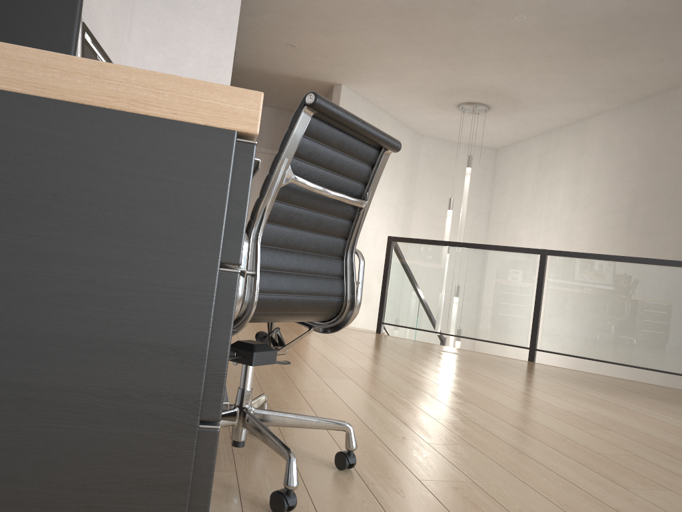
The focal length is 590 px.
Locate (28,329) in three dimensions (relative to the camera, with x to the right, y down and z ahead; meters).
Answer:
(-0.28, 0.06, 0.52)

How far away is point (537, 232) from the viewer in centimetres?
757

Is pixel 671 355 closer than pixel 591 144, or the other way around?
pixel 671 355

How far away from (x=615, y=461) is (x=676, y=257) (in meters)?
3.74

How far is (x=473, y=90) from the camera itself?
6.38 meters

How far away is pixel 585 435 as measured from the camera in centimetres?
261

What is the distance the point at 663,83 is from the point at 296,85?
384 centimetres

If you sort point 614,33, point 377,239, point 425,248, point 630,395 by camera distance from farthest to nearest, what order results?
point 377,239 > point 425,248 > point 614,33 > point 630,395

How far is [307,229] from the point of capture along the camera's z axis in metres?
1.60

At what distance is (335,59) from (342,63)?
0.34 ft

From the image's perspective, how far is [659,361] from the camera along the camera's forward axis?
4720 millimetres

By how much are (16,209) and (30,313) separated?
9 centimetres

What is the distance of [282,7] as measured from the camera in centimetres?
492

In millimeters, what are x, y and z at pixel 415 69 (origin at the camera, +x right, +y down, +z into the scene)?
(758, -1884, 5976)

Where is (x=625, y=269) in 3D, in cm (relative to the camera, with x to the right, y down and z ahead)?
(236, 11, 490)

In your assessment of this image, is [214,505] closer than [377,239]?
Yes

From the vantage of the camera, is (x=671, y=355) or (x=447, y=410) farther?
(x=671, y=355)

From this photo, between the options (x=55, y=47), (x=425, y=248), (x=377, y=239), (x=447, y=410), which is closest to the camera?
(x=55, y=47)

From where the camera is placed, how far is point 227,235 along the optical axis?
1.87ft

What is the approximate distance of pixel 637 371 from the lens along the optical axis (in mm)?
5603

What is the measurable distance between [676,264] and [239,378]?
367 centimetres

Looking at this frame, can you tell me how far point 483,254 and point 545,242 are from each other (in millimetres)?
2208

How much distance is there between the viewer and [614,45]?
4.84m
